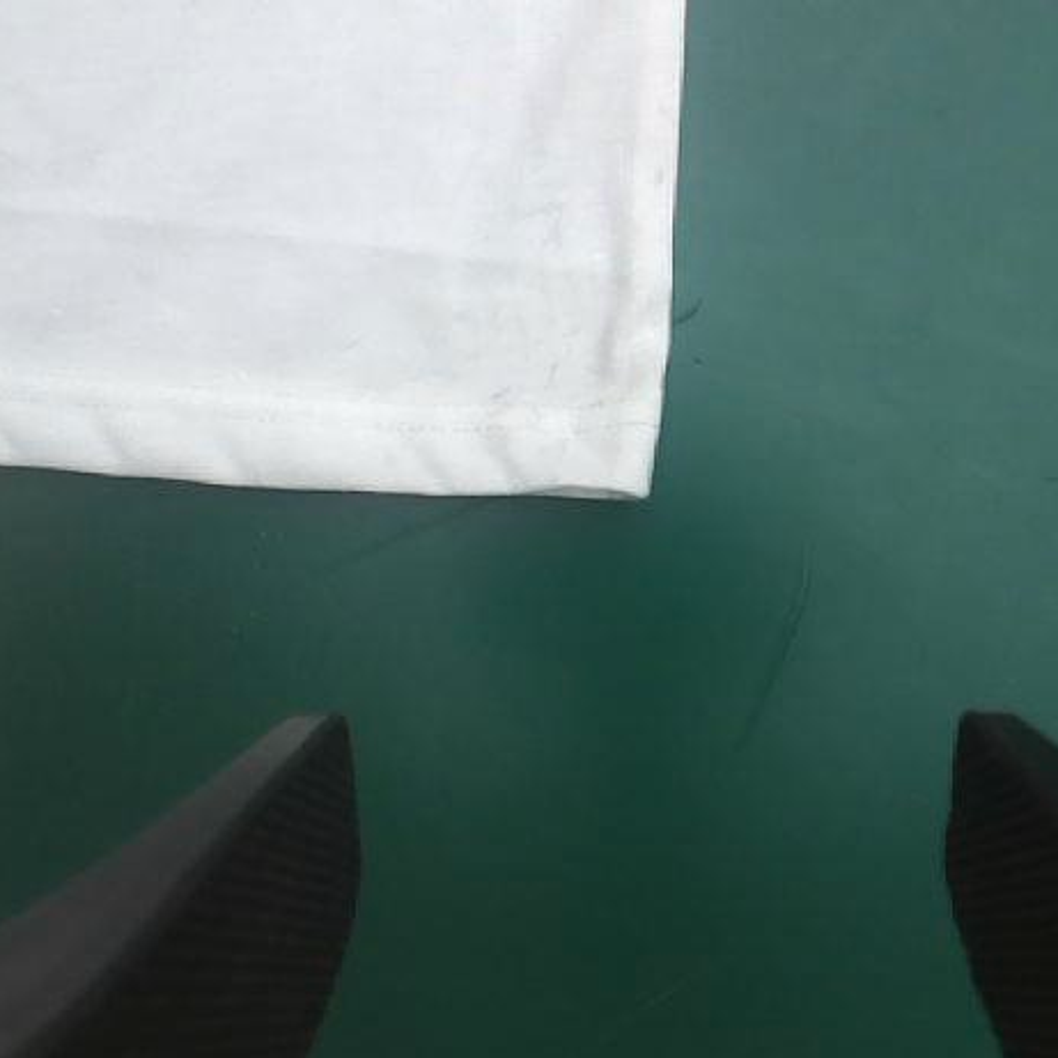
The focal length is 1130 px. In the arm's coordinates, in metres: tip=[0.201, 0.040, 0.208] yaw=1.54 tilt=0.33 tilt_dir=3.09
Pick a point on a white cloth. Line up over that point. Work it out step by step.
White cloth: pixel (246, 242)
Spot straight below the gripper: (633, 620)
Error right in the image ~ -0.083 m
Error up in the image ~ 0.079 m
Image right, in the arm's axes = (cos(yaw), sin(yaw)) = (cos(1.54), sin(1.54)) = (0.031, 1.000)
Image up, in the arm's axes = (-sin(yaw), cos(yaw)) = (-1.000, 0.031)
Move = error right * image right + error up * image up = -0.083 * (0.031, 1.000) + 0.079 * (-1.000, 0.031) = (-0.082, -0.081) m
Target = tip + move = (0.201, 0.040) + (-0.082, -0.081) = (0.119, -0.041) m
Distance to move = sqrt((-0.082)**2 + (-0.081)**2) = 0.115 m
Lined up already (within 0.02 m)? 0.115 >= 0.02, so no
